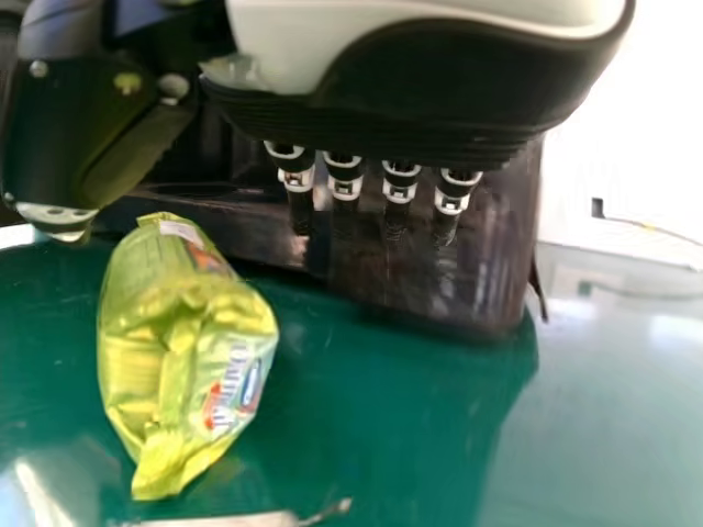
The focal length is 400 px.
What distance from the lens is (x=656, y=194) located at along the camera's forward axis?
594 millimetres

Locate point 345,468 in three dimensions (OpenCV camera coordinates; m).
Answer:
(-0.006, 0.071, 0.111)

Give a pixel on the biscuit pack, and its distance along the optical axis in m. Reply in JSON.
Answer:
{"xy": [182, 328], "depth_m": 0.098}

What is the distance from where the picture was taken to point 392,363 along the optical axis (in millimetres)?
180

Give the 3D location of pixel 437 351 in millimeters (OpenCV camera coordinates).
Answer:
(36, 57, 195)

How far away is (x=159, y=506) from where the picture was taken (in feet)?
0.28

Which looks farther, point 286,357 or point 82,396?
point 286,357

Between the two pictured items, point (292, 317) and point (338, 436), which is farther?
point (292, 317)

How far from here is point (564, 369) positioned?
7.16 inches

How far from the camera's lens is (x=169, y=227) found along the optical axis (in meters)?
0.17

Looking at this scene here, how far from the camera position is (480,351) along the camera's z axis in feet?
0.65

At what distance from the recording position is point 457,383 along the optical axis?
16.6cm

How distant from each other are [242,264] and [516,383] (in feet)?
0.70

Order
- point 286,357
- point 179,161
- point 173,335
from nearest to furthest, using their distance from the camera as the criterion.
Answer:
1. point 173,335
2. point 286,357
3. point 179,161

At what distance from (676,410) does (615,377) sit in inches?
1.52

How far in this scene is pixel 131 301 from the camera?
10.1cm

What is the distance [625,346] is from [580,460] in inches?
4.98

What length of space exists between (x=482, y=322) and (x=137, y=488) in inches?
6.61
